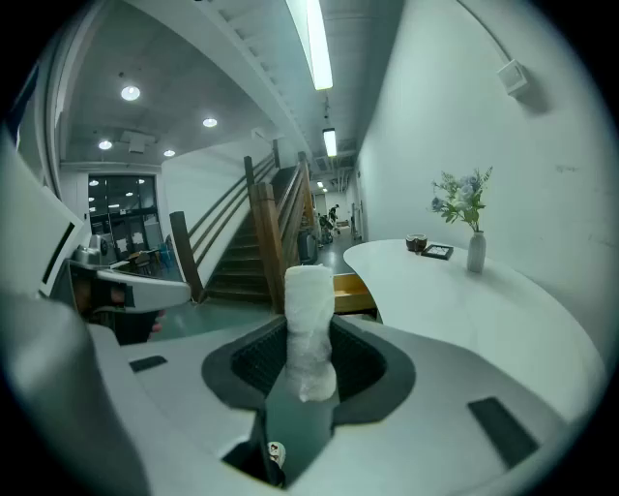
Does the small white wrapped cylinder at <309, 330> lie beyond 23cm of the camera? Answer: no
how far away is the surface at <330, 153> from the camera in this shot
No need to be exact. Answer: Estimated at 284cm.
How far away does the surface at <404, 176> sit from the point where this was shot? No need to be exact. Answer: Its depth is about 107cm.
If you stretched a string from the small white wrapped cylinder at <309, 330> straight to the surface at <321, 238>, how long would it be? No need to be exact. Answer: My estimate is 396cm.
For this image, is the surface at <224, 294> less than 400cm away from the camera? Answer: yes
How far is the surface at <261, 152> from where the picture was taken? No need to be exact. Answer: It's 385cm away.
